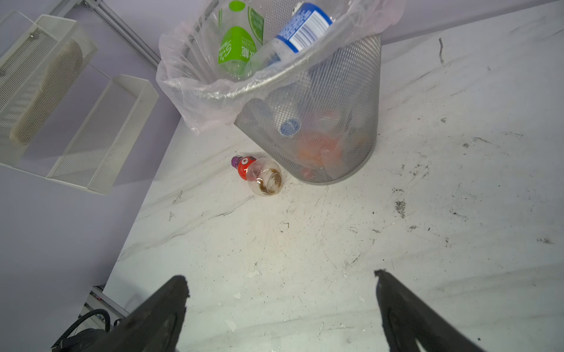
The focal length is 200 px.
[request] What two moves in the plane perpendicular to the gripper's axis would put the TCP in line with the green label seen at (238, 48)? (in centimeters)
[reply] 5.3 left / 10.6 up
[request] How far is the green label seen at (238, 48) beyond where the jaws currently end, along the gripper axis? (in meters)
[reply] 0.259
